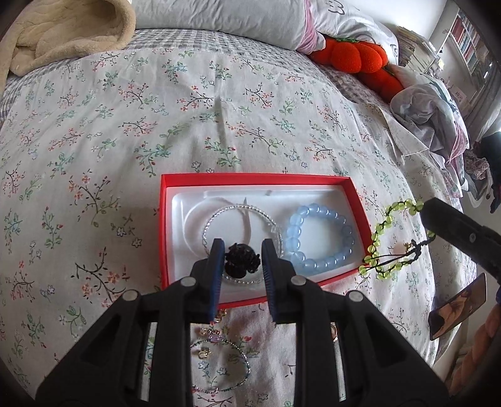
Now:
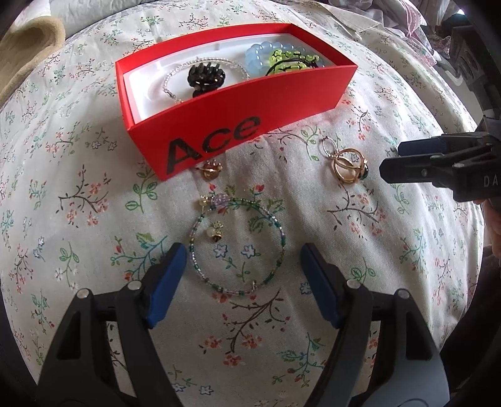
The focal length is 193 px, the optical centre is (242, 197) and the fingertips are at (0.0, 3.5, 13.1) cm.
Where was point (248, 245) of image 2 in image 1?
[223, 367]
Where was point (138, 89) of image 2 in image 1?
[177, 213]
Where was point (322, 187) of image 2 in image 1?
[292, 348]
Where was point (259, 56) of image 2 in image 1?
[301, 228]
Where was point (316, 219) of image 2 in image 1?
[277, 368]
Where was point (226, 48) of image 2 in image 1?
[276, 196]
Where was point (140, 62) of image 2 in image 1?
[188, 183]
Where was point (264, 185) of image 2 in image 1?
[251, 338]
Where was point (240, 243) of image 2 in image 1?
[219, 365]
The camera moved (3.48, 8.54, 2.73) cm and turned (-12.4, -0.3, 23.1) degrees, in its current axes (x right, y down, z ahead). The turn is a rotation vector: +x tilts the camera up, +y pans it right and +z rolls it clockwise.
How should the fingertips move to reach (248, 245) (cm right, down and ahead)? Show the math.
Match in image 1: (223, 367)
Lens distortion: too large to triangulate
Estimated depth ≈ 11.9 cm
Right of the camera = (x − centre x) × depth / focal length = (248 − 242) × 11.9 / 193 = 0.4 cm
Down from the camera = (y − centre y) × depth / focal length = (245 − 197) × 11.9 / 193 = 3.0 cm
Offset = (right, down, depth) − fingertips = (0.4, 3.0, 11.9) − (0.0, 3.5, 13.1) = (0.4, -0.5, -1.2) cm
Between the fingers? yes
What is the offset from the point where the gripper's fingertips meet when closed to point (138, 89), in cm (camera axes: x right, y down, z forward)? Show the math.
Match in image 1: (177, 213)
Lens distortion: too large to triangulate
Estimated depth ≈ 11.1 cm
Right of the camera ≈ -7.7 cm
Down from the camera ≈ -7.9 cm
Offset = (right, down, depth) − fingertips = (-7.7, -7.9, 11.1) − (0.0, 3.5, 13.1) = (-7.7, -11.4, -2.0) cm
Between the fingers? no
